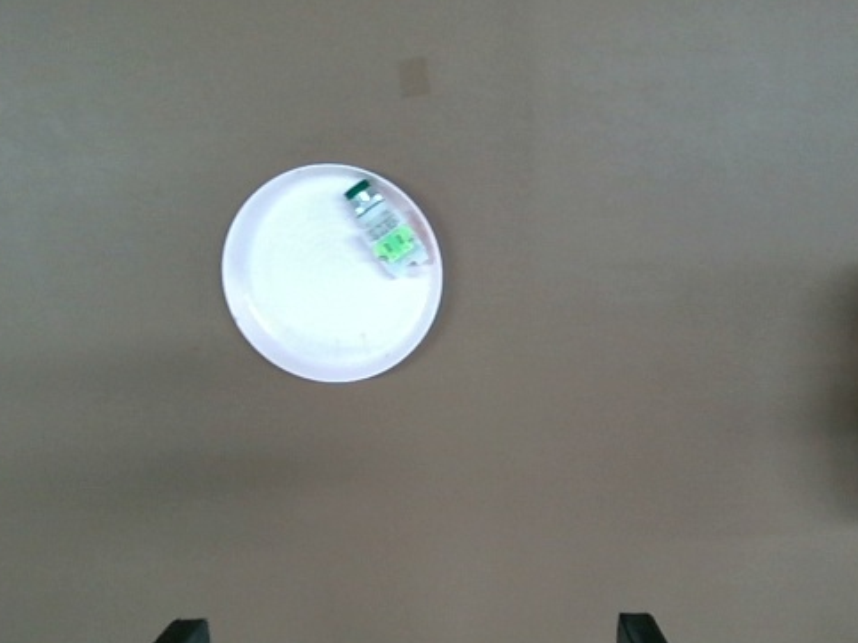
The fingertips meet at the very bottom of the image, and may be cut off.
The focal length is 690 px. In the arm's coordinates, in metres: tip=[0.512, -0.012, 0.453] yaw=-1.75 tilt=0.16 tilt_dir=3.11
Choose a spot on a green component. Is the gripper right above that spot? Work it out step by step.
Green component: at (398, 240)
Spot straight below the gripper: (438, 317)
Gap right in the picture ≈ -0.030 m
Gap up in the picture ≈ 0.070 m
Picture right, in the arm's axes = (cos(yaw), sin(yaw)) = (cos(-1.75), sin(-1.75)) = (-0.178, -0.984)
Picture up, in the arm's axes = (-sin(yaw), cos(yaw)) = (0.984, -0.178)
Move = gap right × picture right + gap up × picture up = -0.030 × (-0.178, -0.984) + 0.070 × (0.984, -0.178) = (0.074, 0.017) m
Goal = tip + move = (0.512, -0.012) + (0.074, 0.017) = (0.586, 0.005) m
Length of the move = √(0.074² + 0.017²) = 0.076 m
Lined up (within 0.02 m)? 0.076 ≥ 0.02, so no
